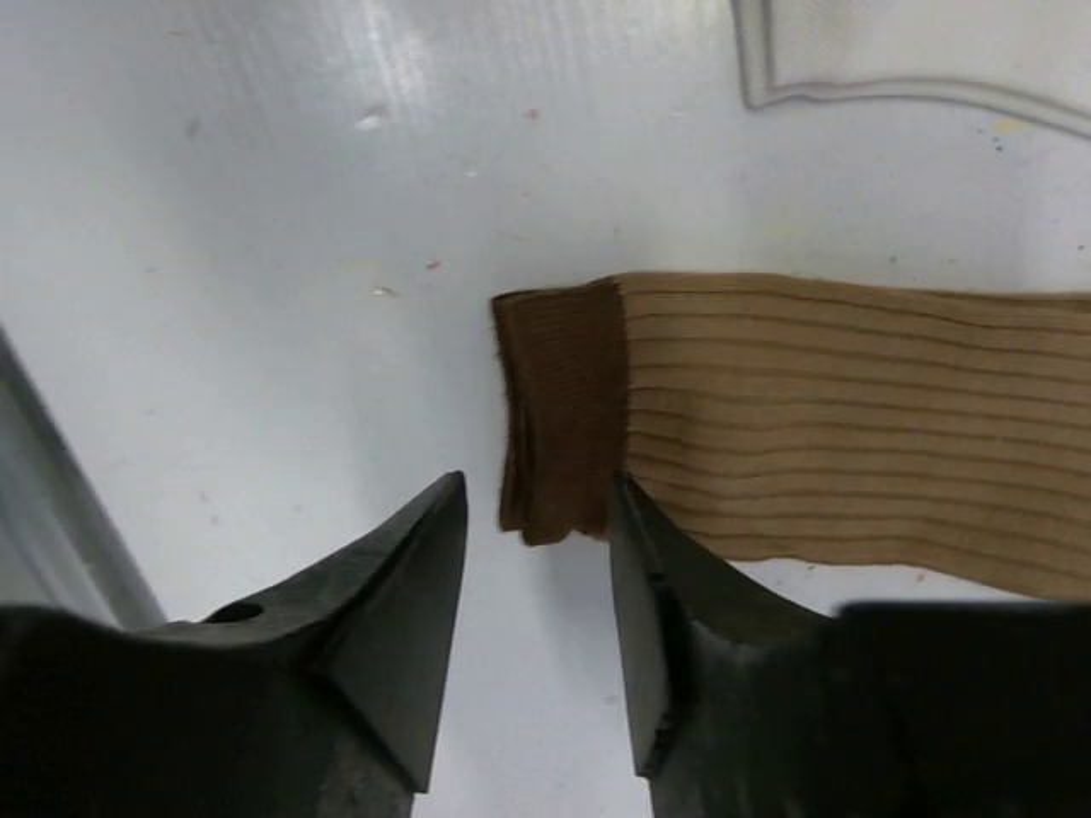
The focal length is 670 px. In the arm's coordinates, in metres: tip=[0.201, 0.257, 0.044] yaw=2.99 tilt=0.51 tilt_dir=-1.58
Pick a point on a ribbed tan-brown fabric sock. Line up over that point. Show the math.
Ribbed tan-brown fabric sock: at (820, 421)
Spot straight below the gripper: (536, 484)
Error right in the picture ~ 0.070 m
Error up in the picture ~ 0.004 m
Picture right, in the arm's axes = (cos(yaw), sin(yaw)) = (cos(2.99), sin(2.99)) = (-0.989, 0.151)
Picture up, in the arm's axes = (-sin(yaw), cos(yaw)) = (-0.151, -0.989)
Move = error right * picture right + error up * picture up = 0.070 * (-0.989, 0.151) + 0.004 * (-0.151, -0.989) = (-0.070, 0.007) m
Target = tip + move = (0.201, 0.257) + (-0.070, 0.007) = (0.131, 0.264) m
Length of the move = sqrt((-0.070)**2 + 0.007**2) = 0.070 m
Lined up already (within 0.02 m)? 0.070 >= 0.02, so no
